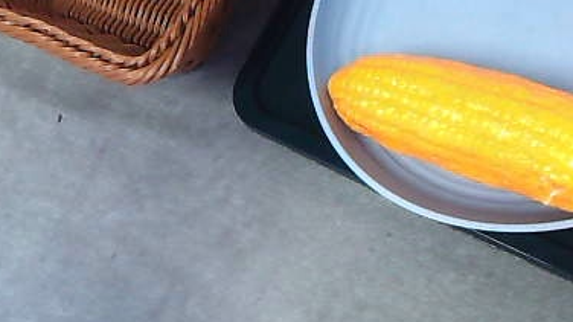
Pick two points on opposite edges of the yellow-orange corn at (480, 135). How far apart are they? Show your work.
Real size ≈ 4.5 cm
Endpoints: (467, 176), (502, 72)
Apparent size = √((502 - 467)² + (176 - 72)²) = 110 px
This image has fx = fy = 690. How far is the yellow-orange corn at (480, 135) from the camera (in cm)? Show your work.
Depth = focal length × real size / apparent size = 690 × 4.5 / 110 = 28.2 cm
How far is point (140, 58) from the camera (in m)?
0.342
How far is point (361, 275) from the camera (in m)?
0.333
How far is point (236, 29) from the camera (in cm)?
39.7
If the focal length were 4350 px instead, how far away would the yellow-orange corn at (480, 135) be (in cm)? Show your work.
Depth = focal length × real size / apparent size = 4350 × 4.5 / 110 = 178.0 cm
